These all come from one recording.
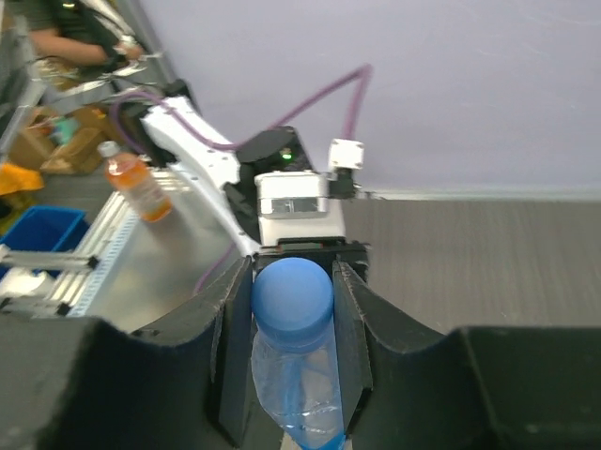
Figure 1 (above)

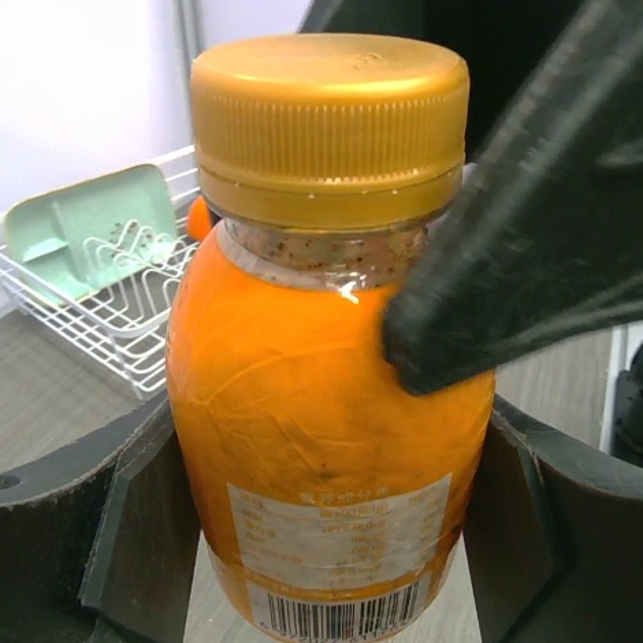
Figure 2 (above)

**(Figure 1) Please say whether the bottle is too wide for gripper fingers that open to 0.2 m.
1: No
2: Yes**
1: No

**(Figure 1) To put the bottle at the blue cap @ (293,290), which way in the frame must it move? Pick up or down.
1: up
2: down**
2: down

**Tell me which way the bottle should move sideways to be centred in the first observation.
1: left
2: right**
2: right

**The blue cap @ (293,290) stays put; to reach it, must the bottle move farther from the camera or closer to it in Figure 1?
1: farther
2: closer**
2: closer

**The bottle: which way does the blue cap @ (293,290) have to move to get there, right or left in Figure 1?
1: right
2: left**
2: left

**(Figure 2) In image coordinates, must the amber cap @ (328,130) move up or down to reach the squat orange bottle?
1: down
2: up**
1: down

